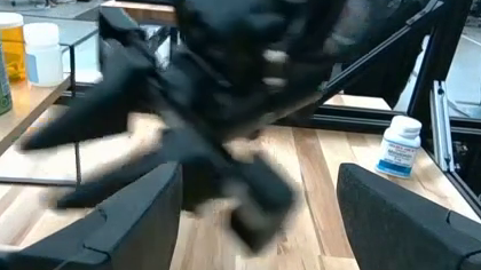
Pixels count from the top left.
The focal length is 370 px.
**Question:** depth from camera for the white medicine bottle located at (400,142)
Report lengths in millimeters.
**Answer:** 561 mm

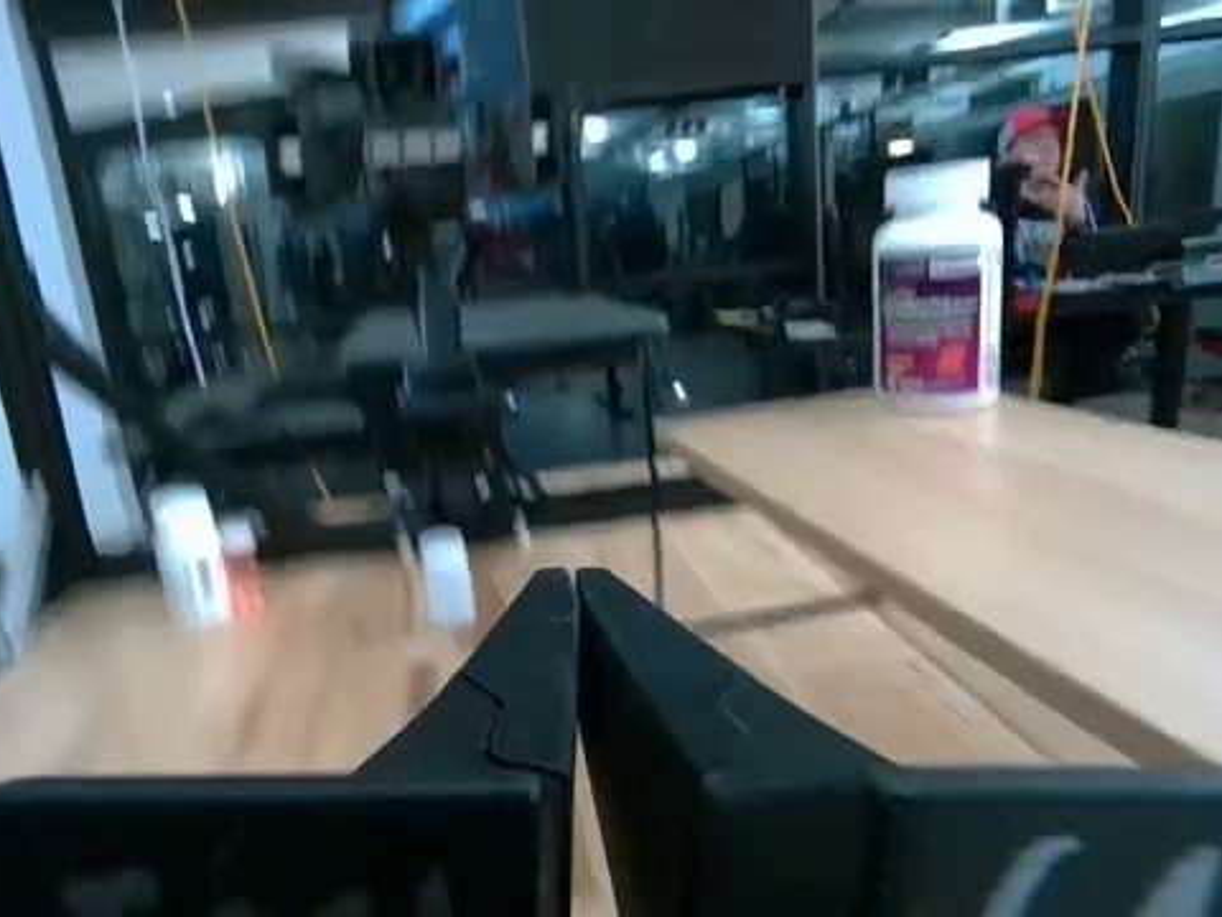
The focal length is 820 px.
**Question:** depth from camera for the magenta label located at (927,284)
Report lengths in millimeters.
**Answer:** 434 mm

